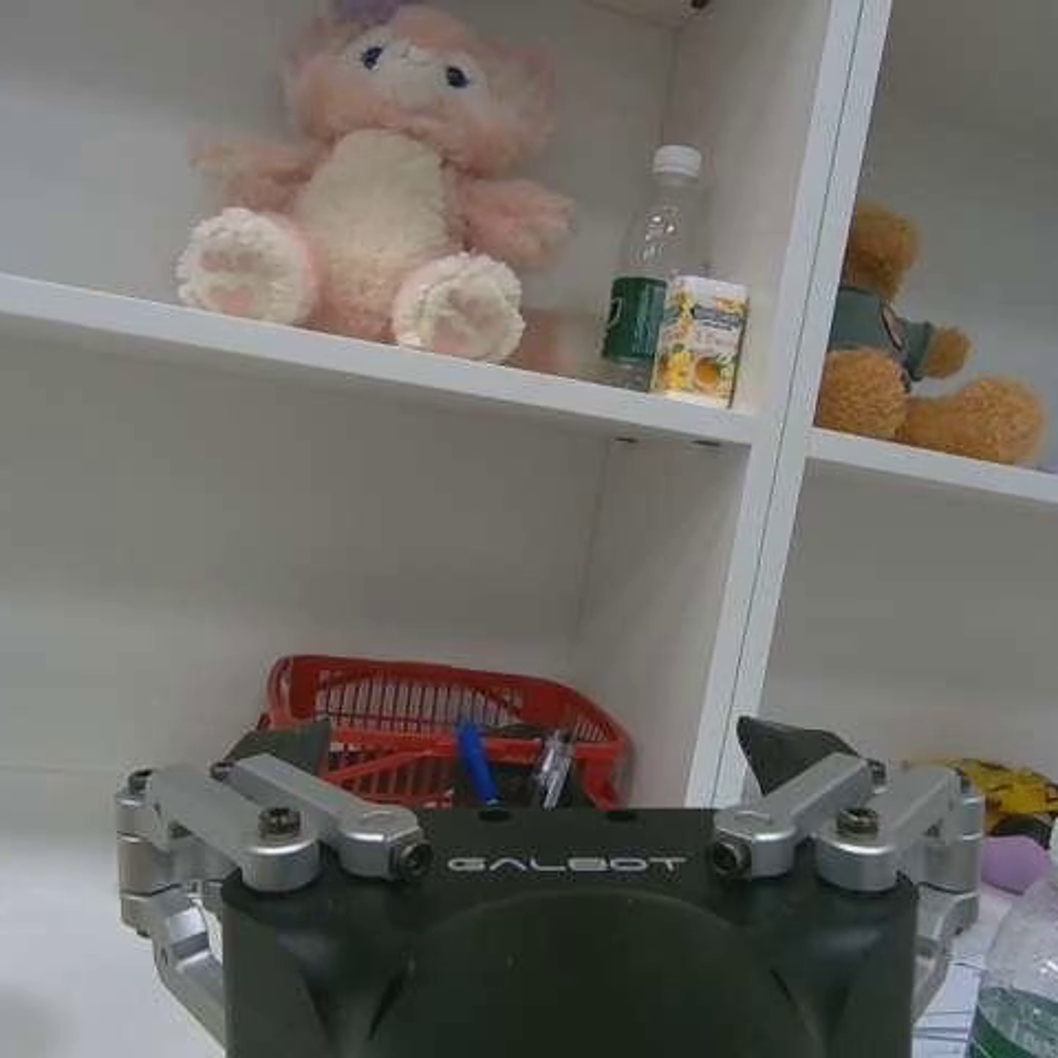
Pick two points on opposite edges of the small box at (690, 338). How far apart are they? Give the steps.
Actual size ≈ 5.0 cm
Opposite edges: (659, 333), (740, 347)
Apparent size = √((740 − 659)² + (347 − 333)²) = 82 px
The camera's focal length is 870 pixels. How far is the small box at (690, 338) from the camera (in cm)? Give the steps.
Depth = focal length × actual size / apparent size = 870 × 5.0 / 82 = 53.0 cm
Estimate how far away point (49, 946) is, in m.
0.459
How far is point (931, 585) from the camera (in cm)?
83.6
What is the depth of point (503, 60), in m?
0.606
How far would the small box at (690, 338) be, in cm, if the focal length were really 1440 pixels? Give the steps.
Depth = focal length × actual size / apparent size = 1440 × 5.0 / 82 = 87.8 cm
